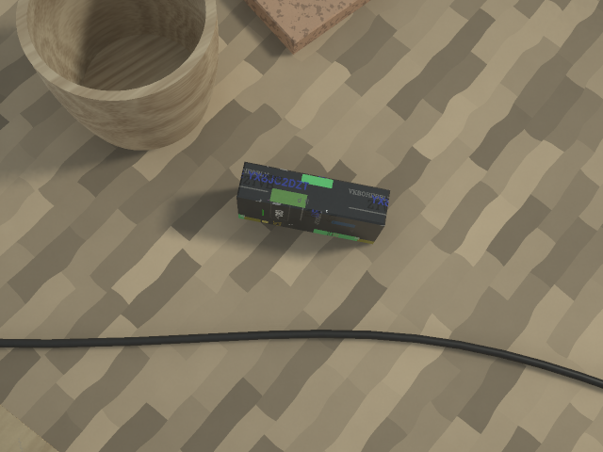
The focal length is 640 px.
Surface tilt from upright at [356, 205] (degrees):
90
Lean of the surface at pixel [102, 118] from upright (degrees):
2
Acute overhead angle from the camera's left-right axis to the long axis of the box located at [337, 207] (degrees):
10
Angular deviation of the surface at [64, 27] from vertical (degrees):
5
